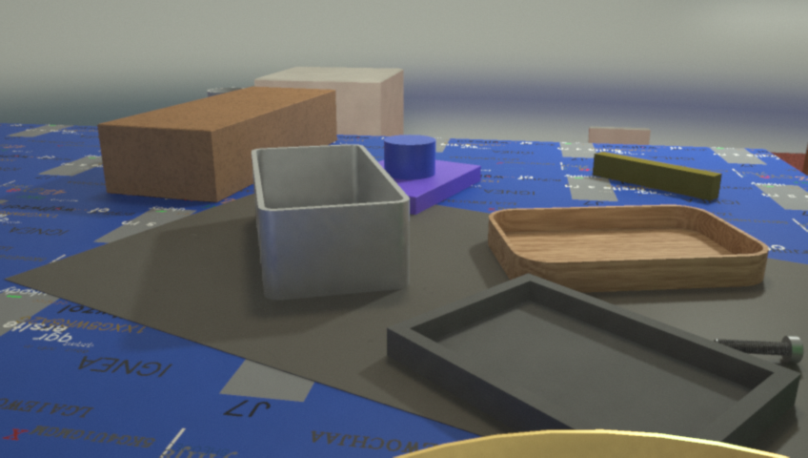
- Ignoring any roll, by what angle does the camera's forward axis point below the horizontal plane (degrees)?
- 18°
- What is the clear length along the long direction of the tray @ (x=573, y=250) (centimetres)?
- 14 cm
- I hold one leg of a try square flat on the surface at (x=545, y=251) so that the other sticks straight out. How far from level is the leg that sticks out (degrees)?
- 90°
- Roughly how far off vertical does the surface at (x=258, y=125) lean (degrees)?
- 0°
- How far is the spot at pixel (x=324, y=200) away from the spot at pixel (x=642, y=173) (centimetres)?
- 27 cm
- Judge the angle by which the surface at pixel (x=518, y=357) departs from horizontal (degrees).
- 0°
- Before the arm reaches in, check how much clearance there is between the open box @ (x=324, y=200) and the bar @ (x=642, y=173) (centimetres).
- 23 cm
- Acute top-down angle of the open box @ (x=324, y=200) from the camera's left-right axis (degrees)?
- 77°
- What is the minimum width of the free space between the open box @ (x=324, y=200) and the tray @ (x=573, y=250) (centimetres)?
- 6 cm
